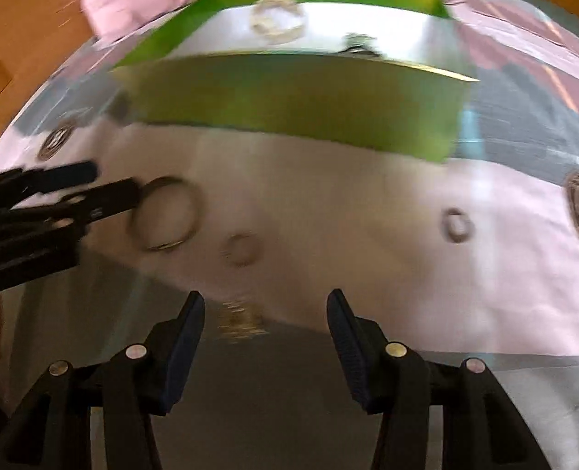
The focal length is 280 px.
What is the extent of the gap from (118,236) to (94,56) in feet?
1.755

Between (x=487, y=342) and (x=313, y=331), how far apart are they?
0.100 m

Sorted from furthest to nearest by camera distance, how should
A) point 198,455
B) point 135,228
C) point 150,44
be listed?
point 150,44, point 135,228, point 198,455

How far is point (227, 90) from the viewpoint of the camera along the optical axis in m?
0.177

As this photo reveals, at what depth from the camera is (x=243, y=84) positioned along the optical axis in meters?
0.168

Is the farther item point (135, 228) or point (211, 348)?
point (135, 228)

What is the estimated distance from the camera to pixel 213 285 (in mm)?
160

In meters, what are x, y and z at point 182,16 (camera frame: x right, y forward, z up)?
(-0.113, 0.228, 0.243)

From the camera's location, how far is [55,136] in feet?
0.928

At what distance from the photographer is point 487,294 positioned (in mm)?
132

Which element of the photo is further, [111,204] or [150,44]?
[150,44]

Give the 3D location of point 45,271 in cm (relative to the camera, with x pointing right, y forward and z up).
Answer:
(-10.0, 8.4, -1.6)

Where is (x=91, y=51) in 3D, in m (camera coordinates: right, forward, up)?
(-0.454, 0.434, 0.430)

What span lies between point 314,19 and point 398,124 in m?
0.219

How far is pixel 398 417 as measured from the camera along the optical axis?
53mm

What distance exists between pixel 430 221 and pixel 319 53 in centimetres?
11.6

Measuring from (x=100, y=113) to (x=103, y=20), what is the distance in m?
0.356

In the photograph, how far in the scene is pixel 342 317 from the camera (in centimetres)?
9.8

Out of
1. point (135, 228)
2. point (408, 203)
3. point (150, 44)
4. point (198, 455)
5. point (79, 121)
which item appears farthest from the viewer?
point (79, 121)

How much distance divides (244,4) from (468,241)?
1.181ft

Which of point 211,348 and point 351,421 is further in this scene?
point 211,348

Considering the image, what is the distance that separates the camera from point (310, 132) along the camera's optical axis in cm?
19.3

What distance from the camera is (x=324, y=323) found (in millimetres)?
142
